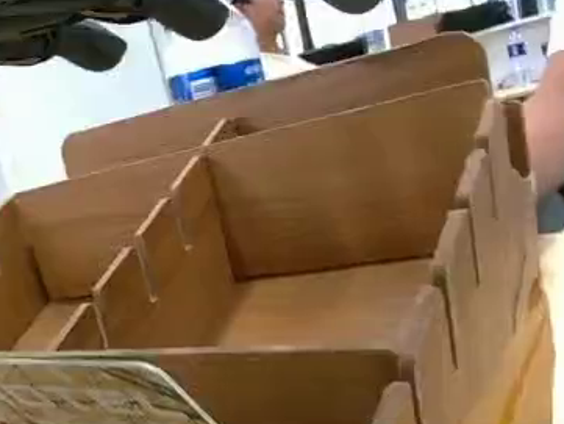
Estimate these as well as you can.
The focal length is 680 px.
* **closest between the box seen at (346, 205) and the spot at pixel (431, 327):** spot at pixel (431, 327)
* **the spot at pixel (472, 80) depth value (m):** 0.221
* **measured depth of the spot at pixel (356, 254) (m):** 0.232
* **camera depth of the spot at pixel (408, 374) (m):** 0.122
* **nearer of the spot at pixel (481, 329) and the spot at pixel (352, 255):** spot at pixel (481, 329)
* **the spot at pixel (449, 385) z distance from camera (m):** 0.138
* **Distance (the spot at pixel (356, 254), the box seen at (346, 205)) (m):** 0.017
